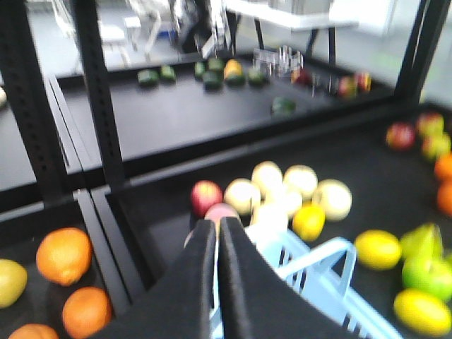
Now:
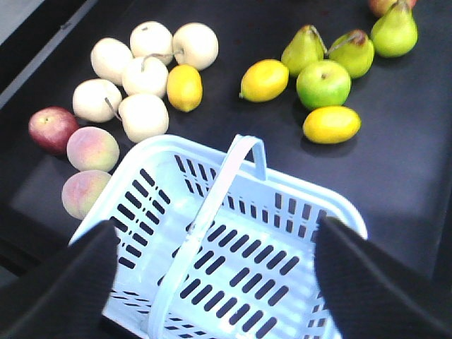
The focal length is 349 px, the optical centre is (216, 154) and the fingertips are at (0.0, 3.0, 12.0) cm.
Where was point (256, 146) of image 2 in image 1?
[349, 256]
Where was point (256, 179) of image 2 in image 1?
[336, 293]
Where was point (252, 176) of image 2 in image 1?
[333, 288]
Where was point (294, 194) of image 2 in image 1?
[362, 322]
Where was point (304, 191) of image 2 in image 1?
[373, 323]
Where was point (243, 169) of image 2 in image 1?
[327, 278]
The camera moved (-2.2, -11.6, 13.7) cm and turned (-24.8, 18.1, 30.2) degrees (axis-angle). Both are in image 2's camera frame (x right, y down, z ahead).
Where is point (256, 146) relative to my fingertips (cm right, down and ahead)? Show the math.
Same point in image 1: (349, 256)
Lens distortion: small
With the camera's turn undone = (349, 256) rotated by (24.8, -18.1, -30.2) degrees = (228, 58)
Parallax in y = 58 - 146 = -88 px
Pixels from centre = 58 - 154 = -96 px
Depth = (focal length * move down - pixels from centre * move ahead) / parallax = (349 * (-11.6) - (-96) * 13.7) / (-88) = (-4048.4 - (-1315.2)) / (-88) = -2733.2 / (-88) = 31.1 cm
Right of the camera = (x - centre x) * depth / focal length = (256 - 216) * 31.1 / 349 = 3.6 cm
Down from the camera = (y - centre y) * depth / focal length = (146 - 154) * 31.1 / 349 = -0.7 cm
Offset = (right, down, depth) - fingertips = (3.6, -0.7, 31.1) - (0.0, 3.0, 12.0) = (3.6, -3.7, 19.1) cm
Between the fingers? no
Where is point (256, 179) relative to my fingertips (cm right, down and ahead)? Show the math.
Same point in image 1: (336, 293)
Lens distortion: small
With the camera's turn undone = (336, 293) rotated by (24.8, -18.1, -30.2) degrees = (232, 94)
Parallax in y = 94 - 179 = -85 px
Pixels from centre = 94 - 154 = -60 px
Depth = (focal length * move down - pixels from centre * move ahead) / parallax = (349 * (-11.6) - (-60) * 13.7) / (-85) = (-4048.4 - (-822)) / (-85) = -3226.4 / (-85) = 38.0 cm
Right of the camera = (x - centre x) * depth / focal length = (256 - 216) * 38.0 / 349 = 4.4 cm
Down from the camera = (y - centre y) * depth / focal length = (179 - 154) * 38.0 / 349 = 2.7 cm
Offset = (right, down, depth) - fingertips = (4.4, 2.7, 38.0) - (0.0, 3.0, 12.0) = (4.4, -0.3, 26.0) cm
Between the fingers? no
